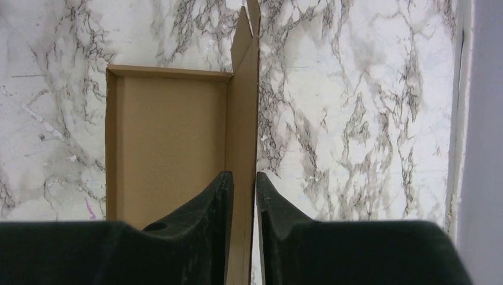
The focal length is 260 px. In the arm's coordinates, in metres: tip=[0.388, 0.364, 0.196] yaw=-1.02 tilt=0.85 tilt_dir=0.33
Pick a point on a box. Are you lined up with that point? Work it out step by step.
Box: pixel (180, 120)
Spot straight below the gripper: (214, 152)
Gap right in the image ~ -0.039 m
Gap up in the image ~ 0.039 m
Image right, in the arm's axes = (cos(yaw), sin(yaw)) = (cos(-1.02), sin(-1.02)) = (0.523, -0.852)
Image up, in the arm's axes = (-sin(yaw), cos(yaw)) = (0.852, 0.523)
Move = gap right * image right + gap up * image up = -0.039 * (0.523, -0.852) + 0.039 * (0.852, 0.523) = (0.013, 0.054) m
Target = tip + move = (0.388, 0.364) + (0.013, 0.054) = (0.401, 0.418) m
Length of the move = sqrt(0.013**2 + 0.054**2) = 0.056 m
Lined up (within 0.02 m)? 0.056 >= 0.02, so no
